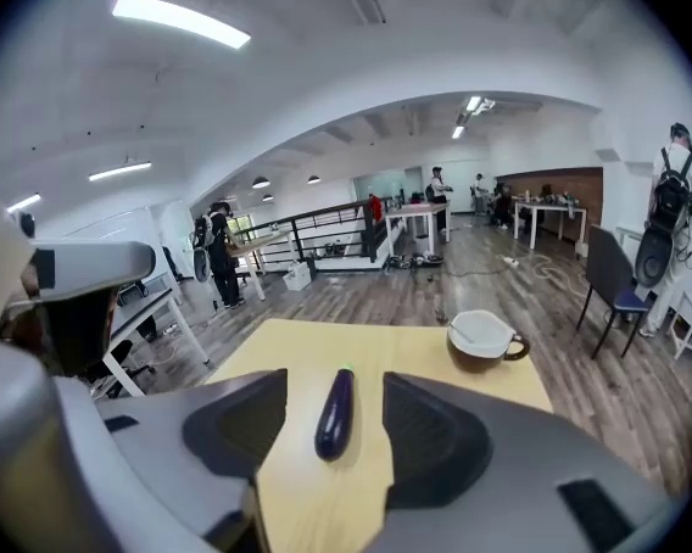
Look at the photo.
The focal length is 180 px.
The real-world distance between the surface at (194, 156) and the surface at (271, 278) is approximately 3.70 m.
Of the surface at (255, 307) and the surface at (271, 278), the shallower in depth is the surface at (255, 307).
The segment joining the surface at (260, 258) and the surface at (194, 245) has a length of 1.67 m.
From where the picture was taken, the surface at (194, 245) is about 2.02 m away.
Of the surface at (479, 227) and the surface at (260, 258), the one nearer the lens is the surface at (260, 258).
